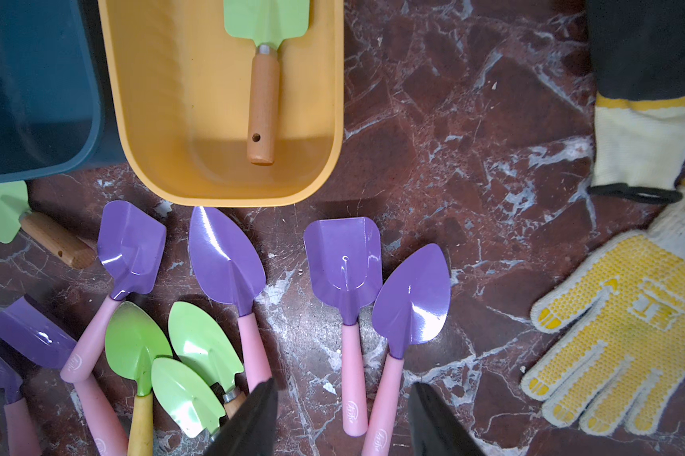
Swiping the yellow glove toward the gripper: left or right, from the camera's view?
left
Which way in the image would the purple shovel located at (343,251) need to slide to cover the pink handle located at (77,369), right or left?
left
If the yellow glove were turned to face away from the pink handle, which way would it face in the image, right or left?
right
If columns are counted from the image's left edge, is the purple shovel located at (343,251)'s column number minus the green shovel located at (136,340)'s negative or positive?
positive
